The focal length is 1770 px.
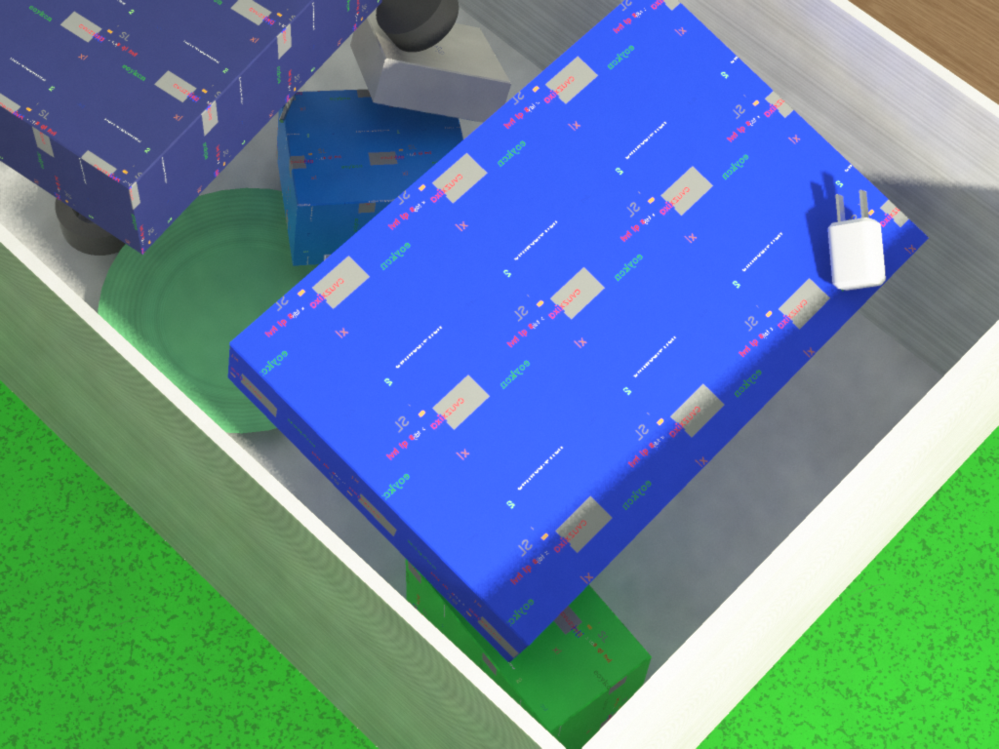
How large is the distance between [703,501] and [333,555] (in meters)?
0.318

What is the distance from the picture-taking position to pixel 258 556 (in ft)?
2.797

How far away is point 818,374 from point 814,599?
0.184 metres

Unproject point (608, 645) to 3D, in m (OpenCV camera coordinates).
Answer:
(0.054, 0.135, 0.881)

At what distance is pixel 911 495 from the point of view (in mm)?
945

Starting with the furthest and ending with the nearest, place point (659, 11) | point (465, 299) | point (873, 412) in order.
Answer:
point (873, 412)
point (659, 11)
point (465, 299)

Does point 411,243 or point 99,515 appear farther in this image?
point 99,515

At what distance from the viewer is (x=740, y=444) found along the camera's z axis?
1029 mm

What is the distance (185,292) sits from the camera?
1.063m

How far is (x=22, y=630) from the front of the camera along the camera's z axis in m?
0.960

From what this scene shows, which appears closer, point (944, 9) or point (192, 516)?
point (192, 516)

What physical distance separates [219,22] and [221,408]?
22.2 centimetres

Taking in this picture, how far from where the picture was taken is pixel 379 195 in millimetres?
1021

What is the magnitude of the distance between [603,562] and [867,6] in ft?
5.198

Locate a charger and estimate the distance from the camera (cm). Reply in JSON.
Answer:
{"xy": [856, 249], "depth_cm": 88.7}

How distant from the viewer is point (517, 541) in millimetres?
839

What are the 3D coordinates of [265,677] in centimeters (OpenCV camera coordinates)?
(-12.5, 16.3, 95.1)

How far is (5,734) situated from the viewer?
93.1 cm
